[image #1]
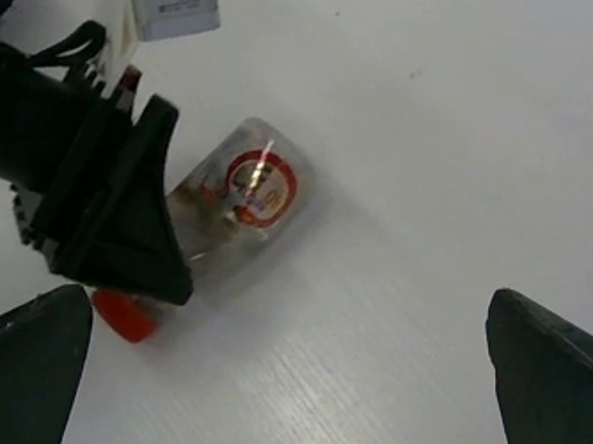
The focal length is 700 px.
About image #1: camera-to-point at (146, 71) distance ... 52 centimeters
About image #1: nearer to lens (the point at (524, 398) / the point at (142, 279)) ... the point at (524, 398)
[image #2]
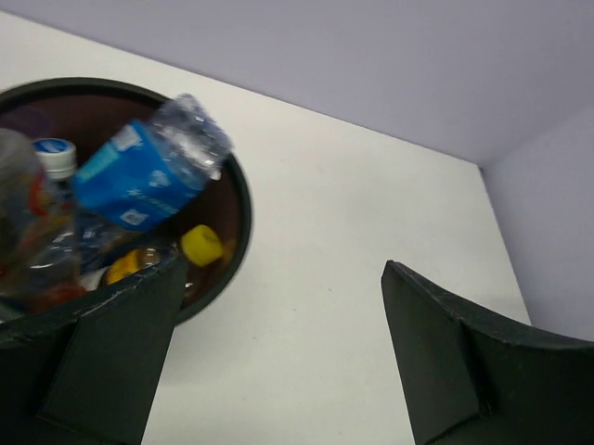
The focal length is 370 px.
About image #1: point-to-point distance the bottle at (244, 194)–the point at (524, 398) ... 29 centimeters
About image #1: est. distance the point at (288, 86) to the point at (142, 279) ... 19 centimeters
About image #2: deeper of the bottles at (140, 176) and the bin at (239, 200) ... the bin
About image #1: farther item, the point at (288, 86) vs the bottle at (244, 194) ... the point at (288, 86)
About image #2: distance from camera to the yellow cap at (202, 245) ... 30 centimeters
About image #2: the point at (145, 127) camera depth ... 27 centimeters
